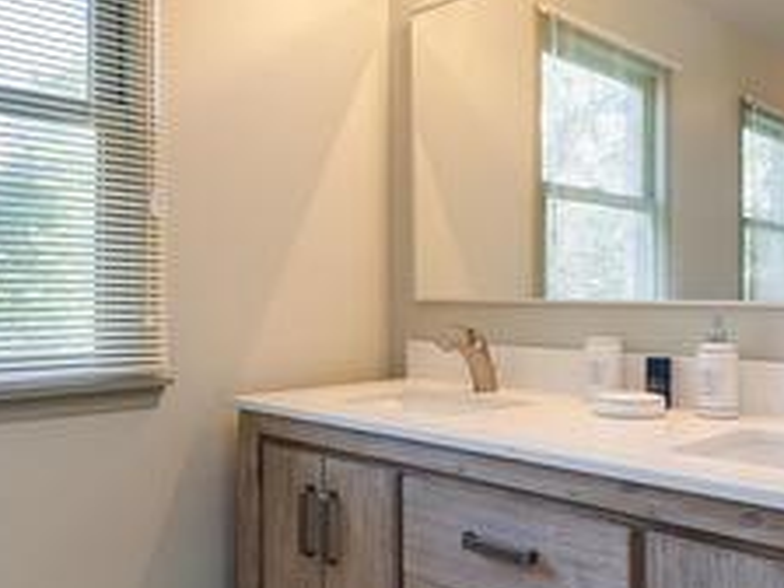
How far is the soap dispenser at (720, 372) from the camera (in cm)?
160.3
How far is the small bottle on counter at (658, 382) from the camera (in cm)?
172.4
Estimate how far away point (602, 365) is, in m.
1.811
